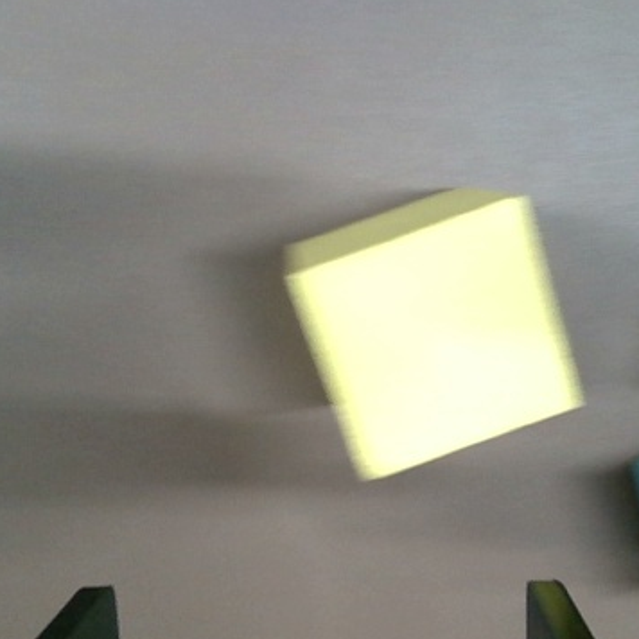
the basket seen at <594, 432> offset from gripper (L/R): Not in this picture.
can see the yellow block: True.
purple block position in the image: No purple block visible.
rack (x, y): Rack not found.
